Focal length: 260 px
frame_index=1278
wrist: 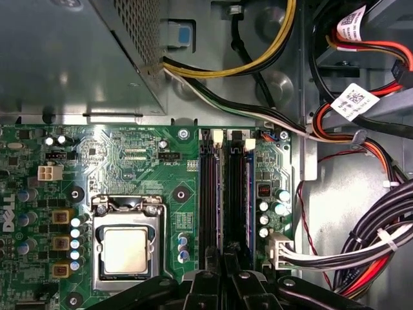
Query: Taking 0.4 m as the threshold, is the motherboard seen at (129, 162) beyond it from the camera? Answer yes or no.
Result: no
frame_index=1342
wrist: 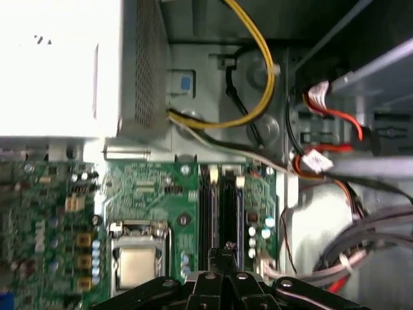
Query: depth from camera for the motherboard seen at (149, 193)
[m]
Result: approximately 0.220 m
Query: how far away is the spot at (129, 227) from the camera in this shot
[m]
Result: approximately 0.216 m
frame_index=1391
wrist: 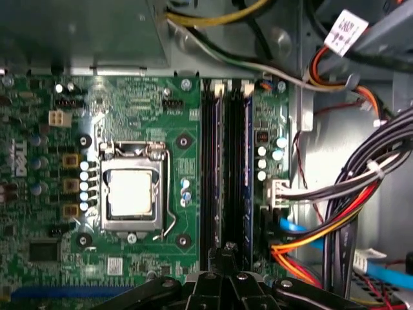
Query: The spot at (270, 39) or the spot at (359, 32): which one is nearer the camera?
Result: the spot at (359, 32)
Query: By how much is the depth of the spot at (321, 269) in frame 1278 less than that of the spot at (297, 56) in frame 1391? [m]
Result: 0.062 m
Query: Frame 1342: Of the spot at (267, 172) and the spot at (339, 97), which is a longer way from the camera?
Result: the spot at (267, 172)
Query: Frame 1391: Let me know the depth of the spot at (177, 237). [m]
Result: approximately 0.194 m
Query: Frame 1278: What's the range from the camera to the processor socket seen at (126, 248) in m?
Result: approximately 0.176 m
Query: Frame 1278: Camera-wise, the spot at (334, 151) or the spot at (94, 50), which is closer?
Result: the spot at (94, 50)
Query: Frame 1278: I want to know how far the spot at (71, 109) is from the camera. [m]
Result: approximately 0.174 m
